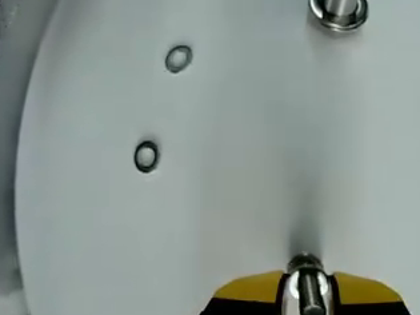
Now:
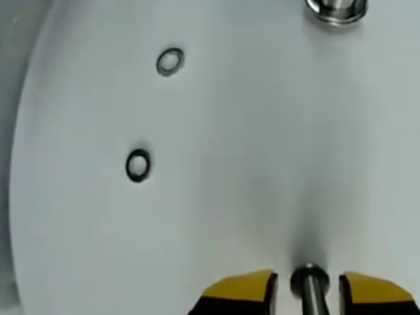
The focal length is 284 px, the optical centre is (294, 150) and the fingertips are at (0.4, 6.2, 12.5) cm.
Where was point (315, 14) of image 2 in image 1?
[318, 19]
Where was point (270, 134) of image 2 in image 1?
[271, 132]
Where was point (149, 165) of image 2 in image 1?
[157, 157]
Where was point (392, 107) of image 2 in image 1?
[387, 110]
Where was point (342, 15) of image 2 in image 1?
[343, 21]
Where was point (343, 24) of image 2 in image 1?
[344, 30]
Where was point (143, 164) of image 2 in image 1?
[151, 156]
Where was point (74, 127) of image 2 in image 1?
[83, 118]
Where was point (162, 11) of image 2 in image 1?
[170, 8]
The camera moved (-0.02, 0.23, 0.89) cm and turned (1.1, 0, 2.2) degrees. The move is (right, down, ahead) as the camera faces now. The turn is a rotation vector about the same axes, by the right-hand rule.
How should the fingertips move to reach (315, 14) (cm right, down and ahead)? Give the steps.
In image 1: (318, 19)
Lens distortion: too large to triangulate
Depth ≈ 14.3 cm
Right of the camera ≈ 1.1 cm
Down from the camera ≈ -7.5 cm
Offset = (right, down, depth) − fingertips = (1.1, -7.5, 14.3) − (0.4, 6.2, 12.5) = (0.7, -13.7, 1.8) cm
Between the fingers? no
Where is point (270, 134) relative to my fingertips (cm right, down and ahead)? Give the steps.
In image 1: (271, 132)
Lens distortion: small
With the camera's turn undone = (271, 132) rotated by (-1.1, 0, -2.2) degrees = (270, 138)
Shift in y = 138 − 134 = 4 px, too small to triangulate
Depth ≈ 14.5 cm
Right of the camera = (x − centre x) × depth / focal length = (270 − 294) × 14.5 / 284 = -1.2 cm
Down from the camera = (y − centre y) × depth / focal length = (134 − 150) × 14.5 / 284 = -0.8 cm
Offset = (right, down, depth) − fingertips = (-1.2, -0.8, 14.5) − (0.4, 6.2, 12.5) = (-1.6, -7.0, 2.0) cm
Between the fingers? no
